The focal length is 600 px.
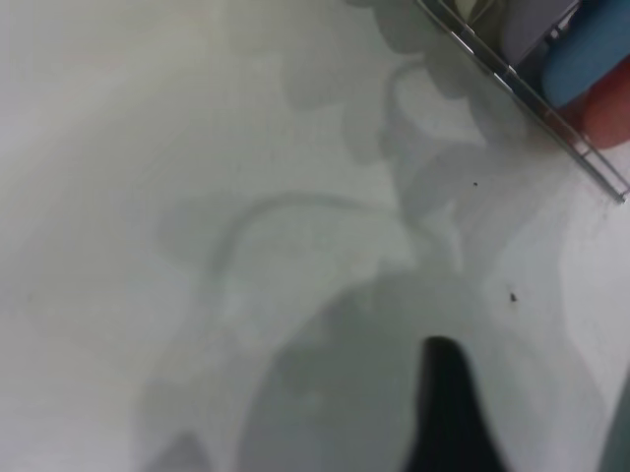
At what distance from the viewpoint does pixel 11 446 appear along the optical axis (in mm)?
172

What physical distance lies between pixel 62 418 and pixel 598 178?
0.337m

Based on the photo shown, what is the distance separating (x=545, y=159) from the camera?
0.368m

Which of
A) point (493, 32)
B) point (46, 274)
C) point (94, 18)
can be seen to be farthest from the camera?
point (493, 32)

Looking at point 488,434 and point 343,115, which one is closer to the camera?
point 488,434

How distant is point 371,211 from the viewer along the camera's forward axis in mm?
280

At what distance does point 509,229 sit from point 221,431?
192 millimetres

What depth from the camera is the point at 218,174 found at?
9.72 inches

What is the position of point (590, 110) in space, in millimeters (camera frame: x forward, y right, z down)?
(355, 156, -77)

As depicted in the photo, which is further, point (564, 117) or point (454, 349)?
point (564, 117)

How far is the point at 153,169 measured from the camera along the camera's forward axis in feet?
0.765

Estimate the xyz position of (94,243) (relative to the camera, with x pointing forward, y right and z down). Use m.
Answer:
(0.209, -0.078, 0.000)

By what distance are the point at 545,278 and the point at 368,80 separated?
0.461ft

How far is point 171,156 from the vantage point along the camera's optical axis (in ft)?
0.787

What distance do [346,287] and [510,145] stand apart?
0.163 metres

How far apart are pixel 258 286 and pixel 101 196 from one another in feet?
0.216

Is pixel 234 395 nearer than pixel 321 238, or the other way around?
pixel 234 395

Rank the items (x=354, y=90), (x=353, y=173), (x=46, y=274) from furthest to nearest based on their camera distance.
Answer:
(x=354, y=90) → (x=353, y=173) → (x=46, y=274)

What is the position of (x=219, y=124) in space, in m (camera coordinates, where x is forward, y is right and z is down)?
(0.258, -0.044, -0.051)

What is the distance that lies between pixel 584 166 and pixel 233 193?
0.804 ft

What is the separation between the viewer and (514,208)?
0.332m

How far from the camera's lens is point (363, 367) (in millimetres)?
241

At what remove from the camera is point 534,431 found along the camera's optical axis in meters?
0.270
